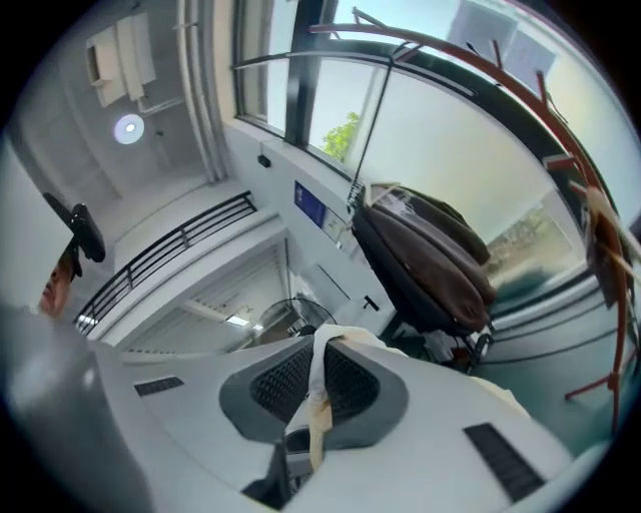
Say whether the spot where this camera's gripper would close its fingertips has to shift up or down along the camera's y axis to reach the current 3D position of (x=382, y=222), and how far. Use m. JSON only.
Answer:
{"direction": "up", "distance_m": 0.222}

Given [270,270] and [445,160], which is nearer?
[445,160]

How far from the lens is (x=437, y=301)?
19.05 inches

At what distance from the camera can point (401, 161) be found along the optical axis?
0.902 metres

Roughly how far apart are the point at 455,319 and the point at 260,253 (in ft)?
9.597

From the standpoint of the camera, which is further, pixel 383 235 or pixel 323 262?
pixel 323 262

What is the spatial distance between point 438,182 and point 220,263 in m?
2.332

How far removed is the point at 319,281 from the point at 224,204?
2.163m

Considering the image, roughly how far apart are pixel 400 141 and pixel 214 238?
7.391 ft

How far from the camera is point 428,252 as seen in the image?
50.8cm

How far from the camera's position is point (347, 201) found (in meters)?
1.085

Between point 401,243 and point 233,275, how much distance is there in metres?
2.901

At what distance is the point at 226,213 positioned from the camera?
230.2 centimetres

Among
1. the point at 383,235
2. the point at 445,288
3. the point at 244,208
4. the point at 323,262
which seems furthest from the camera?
the point at 244,208

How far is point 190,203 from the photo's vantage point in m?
2.359

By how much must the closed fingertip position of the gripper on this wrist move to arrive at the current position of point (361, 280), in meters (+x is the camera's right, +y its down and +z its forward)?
(0.431, 0.134, 1.415)

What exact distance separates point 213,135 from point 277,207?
2.222 meters

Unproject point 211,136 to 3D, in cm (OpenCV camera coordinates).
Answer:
(-213.2, -247.3, 208.8)

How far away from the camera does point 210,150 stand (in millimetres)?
2282

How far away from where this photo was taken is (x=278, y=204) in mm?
2118

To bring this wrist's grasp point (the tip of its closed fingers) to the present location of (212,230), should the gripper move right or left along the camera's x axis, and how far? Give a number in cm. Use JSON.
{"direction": "left", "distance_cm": 149.2}

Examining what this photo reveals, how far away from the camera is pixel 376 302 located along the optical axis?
150.1 centimetres

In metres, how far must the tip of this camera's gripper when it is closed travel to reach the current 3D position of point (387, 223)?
0.618

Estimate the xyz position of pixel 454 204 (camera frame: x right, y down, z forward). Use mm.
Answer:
(891, -379, 774)

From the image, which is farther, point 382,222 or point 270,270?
point 270,270

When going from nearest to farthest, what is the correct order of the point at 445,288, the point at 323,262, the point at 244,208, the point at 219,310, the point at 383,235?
1. the point at 445,288
2. the point at 383,235
3. the point at 323,262
4. the point at 244,208
5. the point at 219,310

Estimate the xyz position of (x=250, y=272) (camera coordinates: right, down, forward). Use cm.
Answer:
(-144.9, 21.2, 301.4)
